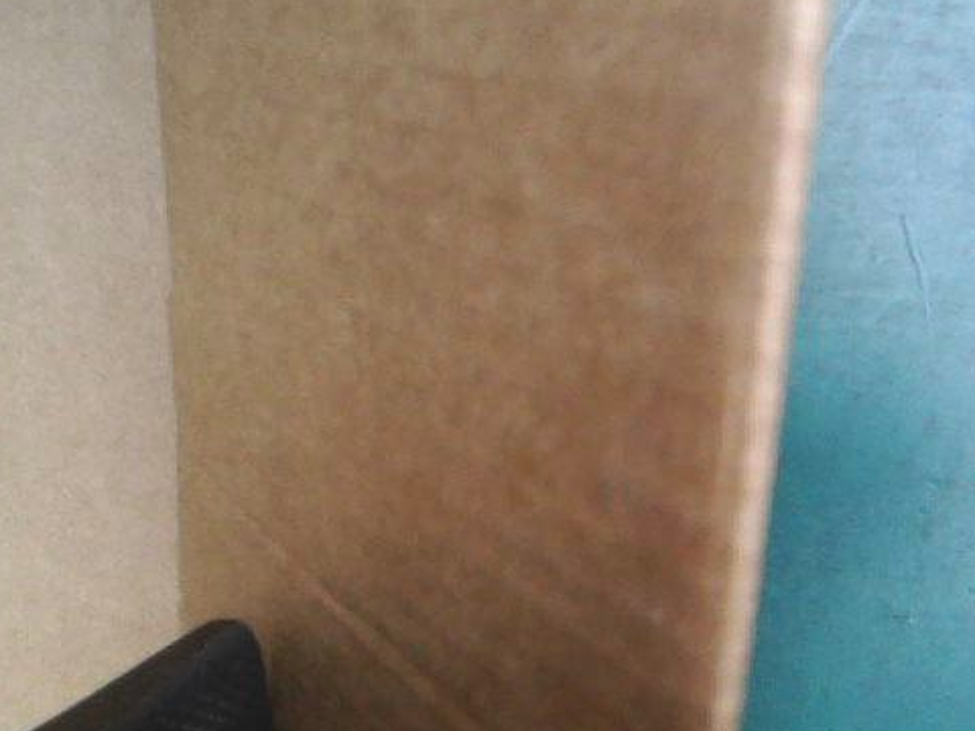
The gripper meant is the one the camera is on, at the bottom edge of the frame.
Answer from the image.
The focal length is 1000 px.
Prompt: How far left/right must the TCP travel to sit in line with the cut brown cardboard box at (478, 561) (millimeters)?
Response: The off-center distance of the cut brown cardboard box at (478, 561) from the gripper centerline is 14 millimetres to the left.

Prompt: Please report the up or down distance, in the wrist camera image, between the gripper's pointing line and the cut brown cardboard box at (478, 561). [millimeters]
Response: In the gripper's frame, the cut brown cardboard box at (478, 561) sits relative to its pointing line, up or down, at 31 millimetres up.

